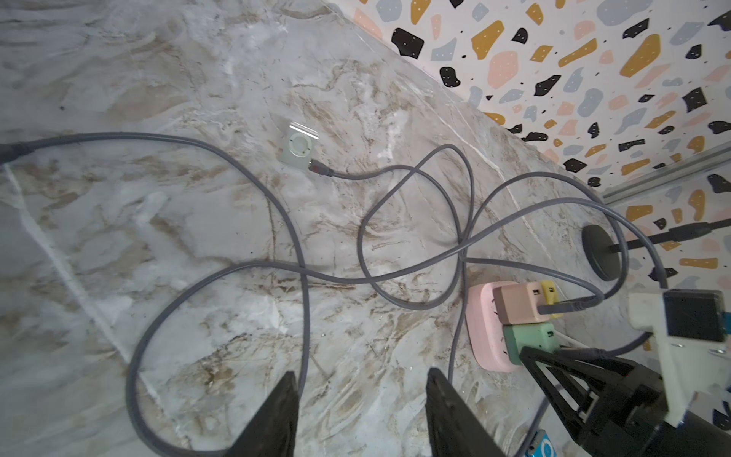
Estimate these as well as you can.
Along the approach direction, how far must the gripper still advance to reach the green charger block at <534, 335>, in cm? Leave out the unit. 13.8
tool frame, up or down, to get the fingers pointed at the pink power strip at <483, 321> down
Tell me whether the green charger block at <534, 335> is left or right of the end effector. right
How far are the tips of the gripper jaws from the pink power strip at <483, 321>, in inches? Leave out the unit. 10.1
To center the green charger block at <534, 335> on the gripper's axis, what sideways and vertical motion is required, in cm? right by 18.5, down by 12.3
